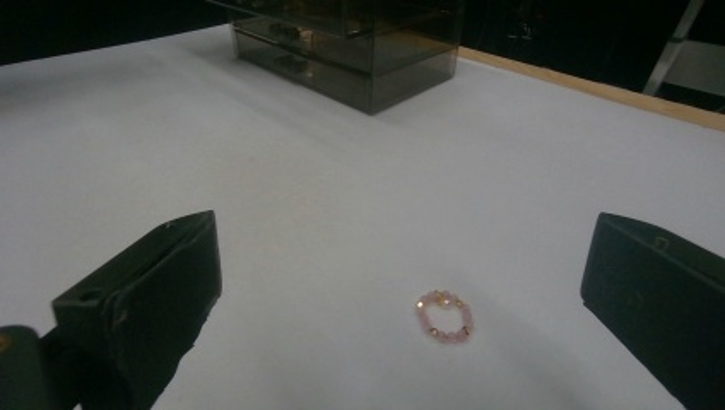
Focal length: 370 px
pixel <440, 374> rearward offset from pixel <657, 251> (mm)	85
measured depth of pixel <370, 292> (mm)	187
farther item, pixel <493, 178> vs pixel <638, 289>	pixel <493, 178>
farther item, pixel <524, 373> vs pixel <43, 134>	pixel <43, 134>
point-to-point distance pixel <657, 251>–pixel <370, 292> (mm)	133
